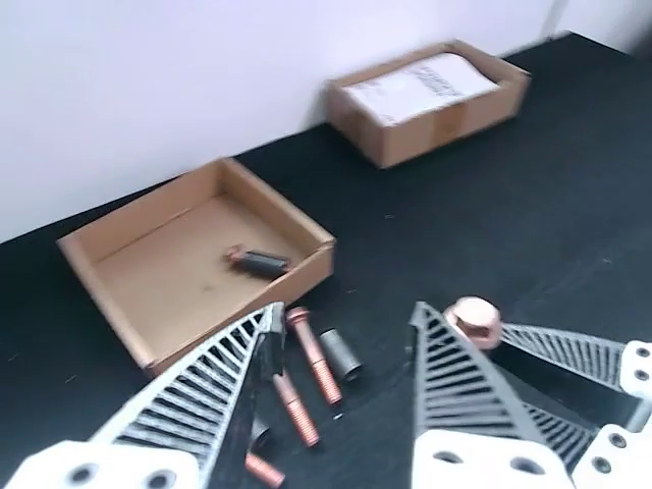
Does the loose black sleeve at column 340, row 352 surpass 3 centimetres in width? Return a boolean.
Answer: False
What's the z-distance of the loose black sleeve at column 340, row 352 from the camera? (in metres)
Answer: 0.318 metres
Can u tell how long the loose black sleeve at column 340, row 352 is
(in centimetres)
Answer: 3.8 centimetres
